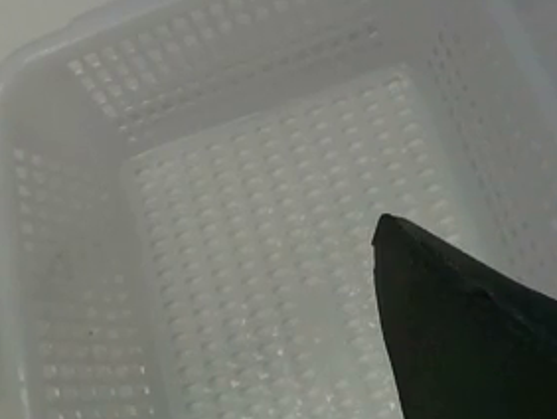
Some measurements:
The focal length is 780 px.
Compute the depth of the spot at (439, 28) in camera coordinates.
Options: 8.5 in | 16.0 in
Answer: 16.0 in
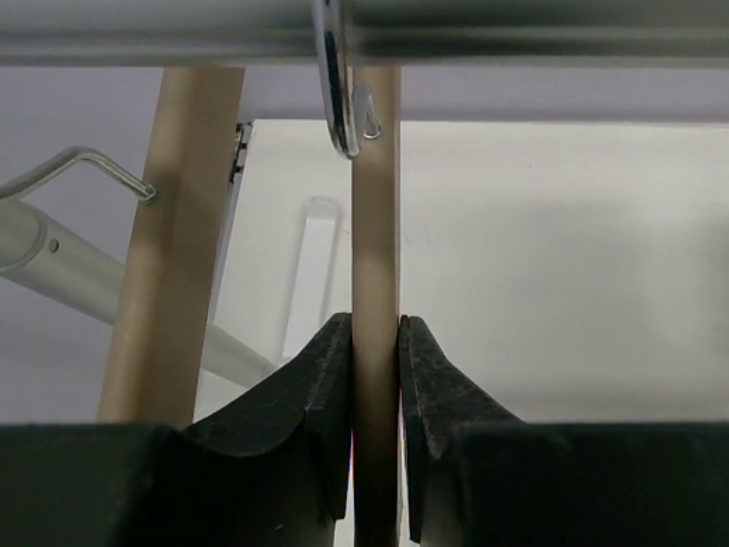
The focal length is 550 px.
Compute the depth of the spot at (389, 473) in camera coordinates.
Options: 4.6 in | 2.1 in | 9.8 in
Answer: 4.6 in
